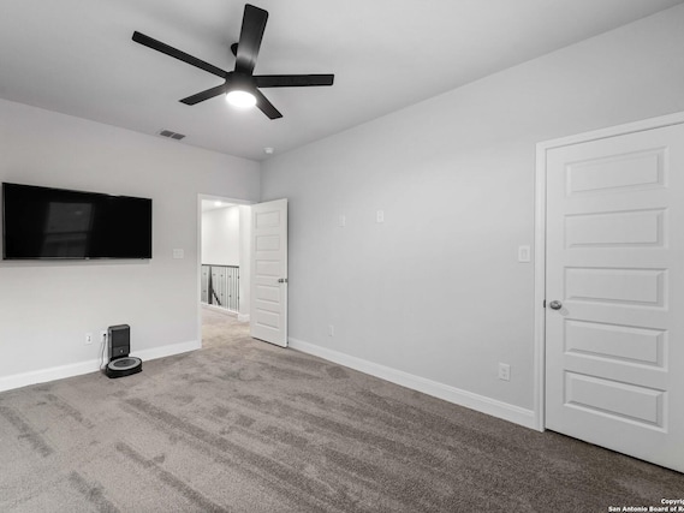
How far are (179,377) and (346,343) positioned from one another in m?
1.87

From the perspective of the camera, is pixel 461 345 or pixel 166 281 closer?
pixel 461 345

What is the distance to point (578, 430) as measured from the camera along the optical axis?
7.76 ft

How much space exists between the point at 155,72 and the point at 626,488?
14.0 feet

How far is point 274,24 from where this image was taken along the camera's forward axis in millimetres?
2060

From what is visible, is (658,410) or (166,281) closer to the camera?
(658,410)

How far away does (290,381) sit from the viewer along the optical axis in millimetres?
3307

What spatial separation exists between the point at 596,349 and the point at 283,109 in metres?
3.31

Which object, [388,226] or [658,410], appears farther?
[388,226]

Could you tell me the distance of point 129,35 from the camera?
2131 mm

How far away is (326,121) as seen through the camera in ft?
11.8

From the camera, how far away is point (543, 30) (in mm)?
2215

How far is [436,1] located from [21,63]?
309 centimetres

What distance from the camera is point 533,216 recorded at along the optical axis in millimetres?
2545

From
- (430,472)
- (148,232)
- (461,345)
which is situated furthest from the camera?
(148,232)

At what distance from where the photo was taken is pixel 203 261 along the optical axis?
8346 mm

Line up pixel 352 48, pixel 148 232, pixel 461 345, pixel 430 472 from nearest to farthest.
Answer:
pixel 430 472, pixel 352 48, pixel 461 345, pixel 148 232

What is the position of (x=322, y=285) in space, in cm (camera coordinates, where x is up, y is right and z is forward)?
(-38, -26, 416)

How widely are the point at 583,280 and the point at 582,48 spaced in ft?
5.34

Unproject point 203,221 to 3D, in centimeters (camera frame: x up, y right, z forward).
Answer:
(93, -371, 842)

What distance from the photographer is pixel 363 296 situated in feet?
12.1

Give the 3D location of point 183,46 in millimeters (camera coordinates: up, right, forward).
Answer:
(1525, -1154, 2275)

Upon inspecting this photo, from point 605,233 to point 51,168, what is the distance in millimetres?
4950
